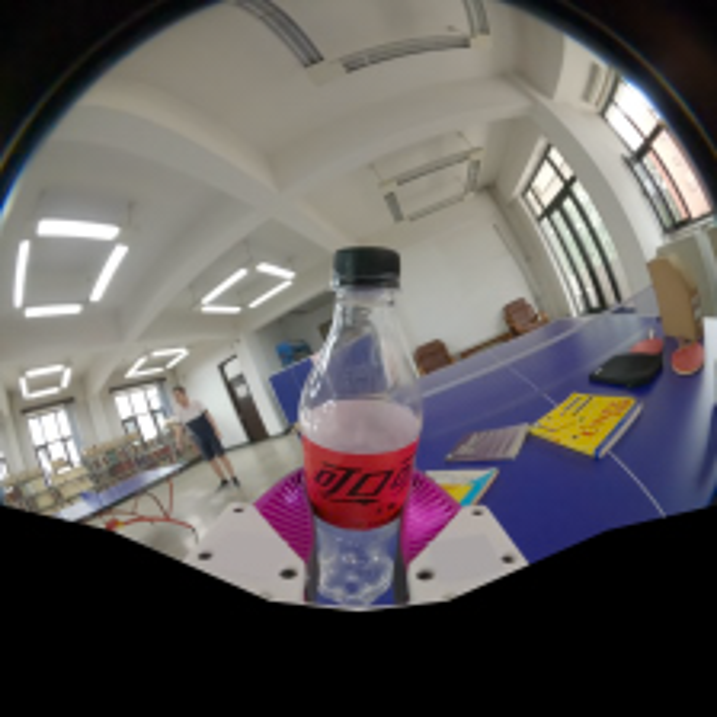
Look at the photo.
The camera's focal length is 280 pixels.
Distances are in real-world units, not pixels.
[request] How far do you reckon the spot at <552, 257> is from the spot at <315, 251>? No need to be exact. Write numbers in words.
[reply] five hundred nine centimetres
[request] How far do you reckon the spot at <244, 449> is from the spot at <481, 184>? No need to be exact. Write numbers in words.
[reply] nine hundred twenty-eight centimetres
[request] How far do you reckon the spot at <526, 289> is from the spot at <244, 443>? No need to be exact. Write numbers in words.
[reply] eight hundred ninety-four centimetres
[request] 2000 centimetres: is the spot at <244, 449> farther than that from the camera? Reply YES or NO.
[reply] NO
[request] Which is nearer to the camera, would you say: the spot at <552, 257> or the spot at <526, 289>?
[reply] the spot at <552, 257>
[request] How far back from the lens is the spot at <219, 228>? No need to be exact. Write numbers in words.
[reply] two hundred eighty-one centimetres
[request] How far away does the spot at <315, 251> sit from the point where this was shot? No need to be exact. Write numbers in words.
[reply] five hundred seventy-one centimetres
[request] Is it the case that the spot at <244, 443> is closer to the camera than the spot at <481, 184>? Reply YES or NO.
[reply] NO
